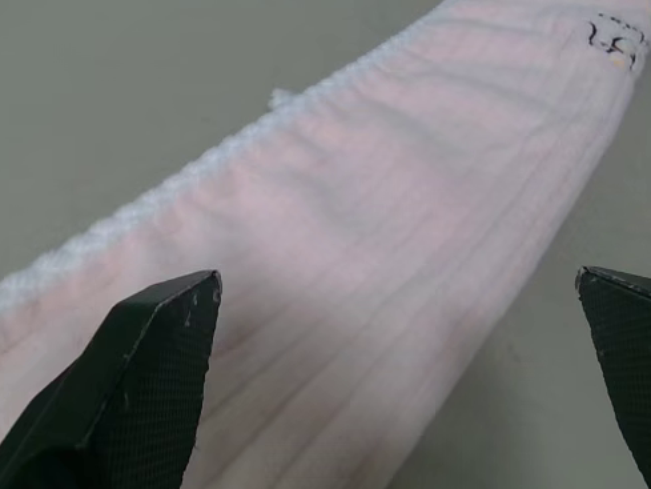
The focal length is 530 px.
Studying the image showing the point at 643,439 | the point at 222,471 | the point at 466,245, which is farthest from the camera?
the point at 466,245

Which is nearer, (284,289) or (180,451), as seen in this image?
(180,451)

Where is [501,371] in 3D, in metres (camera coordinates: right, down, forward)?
(0.056, 0.040, 0.163)

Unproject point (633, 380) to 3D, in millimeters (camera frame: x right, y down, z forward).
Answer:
(50, 22, 82)

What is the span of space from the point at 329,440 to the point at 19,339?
0.10m

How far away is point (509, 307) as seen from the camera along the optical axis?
180mm

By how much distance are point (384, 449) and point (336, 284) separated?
0.06 meters

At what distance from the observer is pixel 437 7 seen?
326mm

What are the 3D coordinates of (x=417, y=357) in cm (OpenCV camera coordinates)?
(2.9, 3.6, 16.5)

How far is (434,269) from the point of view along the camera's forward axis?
188 mm

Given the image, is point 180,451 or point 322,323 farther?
point 322,323

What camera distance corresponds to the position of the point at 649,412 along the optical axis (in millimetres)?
77

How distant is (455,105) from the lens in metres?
0.25

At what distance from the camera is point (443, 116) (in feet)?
0.81

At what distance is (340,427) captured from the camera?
5.87 inches

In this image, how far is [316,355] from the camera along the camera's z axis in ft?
0.53

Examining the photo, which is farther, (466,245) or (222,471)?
(466,245)

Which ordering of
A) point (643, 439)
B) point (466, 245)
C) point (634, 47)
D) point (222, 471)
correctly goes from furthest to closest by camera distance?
point (634, 47), point (466, 245), point (222, 471), point (643, 439)

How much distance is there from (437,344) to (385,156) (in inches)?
3.63

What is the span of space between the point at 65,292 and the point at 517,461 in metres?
0.15

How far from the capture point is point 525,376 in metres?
0.16

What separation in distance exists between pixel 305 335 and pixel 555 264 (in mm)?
101

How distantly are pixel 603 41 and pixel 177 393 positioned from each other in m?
0.31
